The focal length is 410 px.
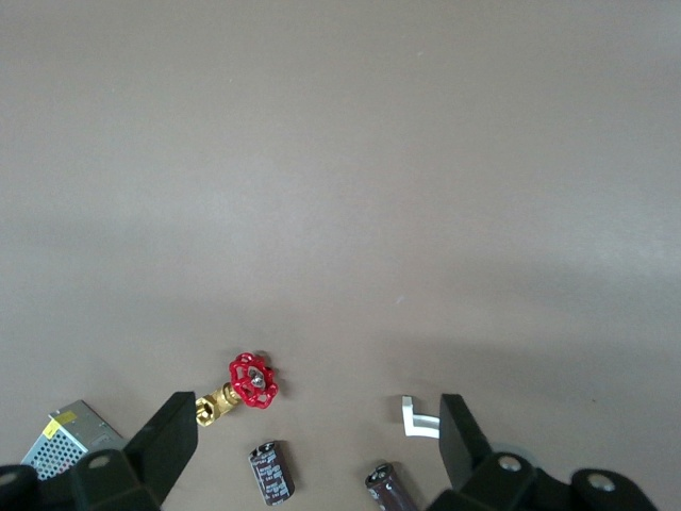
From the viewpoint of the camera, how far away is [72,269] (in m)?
0.418

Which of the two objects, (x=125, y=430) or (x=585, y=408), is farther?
(x=125, y=430)

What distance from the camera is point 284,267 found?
386 mm

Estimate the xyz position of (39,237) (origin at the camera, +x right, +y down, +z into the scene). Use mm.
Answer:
(-314, -23, 422)

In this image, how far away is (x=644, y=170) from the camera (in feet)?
1.110

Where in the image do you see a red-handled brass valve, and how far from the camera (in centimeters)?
(250,381), 35.2 centimeters

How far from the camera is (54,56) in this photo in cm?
41.1

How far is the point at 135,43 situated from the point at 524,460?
1.528 ft

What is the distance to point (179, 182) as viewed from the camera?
397 millimetres

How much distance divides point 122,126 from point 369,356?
32.8 centimetres

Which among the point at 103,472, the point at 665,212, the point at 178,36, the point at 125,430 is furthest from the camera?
the point at 125,430

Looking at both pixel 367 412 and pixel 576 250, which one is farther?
pixel 367 412

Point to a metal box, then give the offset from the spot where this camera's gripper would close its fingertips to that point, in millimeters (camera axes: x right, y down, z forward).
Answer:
(73, 434), offset (-244, 103, 221)

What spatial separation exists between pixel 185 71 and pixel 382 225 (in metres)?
0.239

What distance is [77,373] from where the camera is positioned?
42.2 centimetres

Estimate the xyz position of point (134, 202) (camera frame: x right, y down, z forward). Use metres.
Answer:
(-0.207, -0.056, 0.405)

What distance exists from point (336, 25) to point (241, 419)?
1.247 ft

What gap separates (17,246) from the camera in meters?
0.426

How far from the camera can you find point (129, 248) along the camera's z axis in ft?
1.338
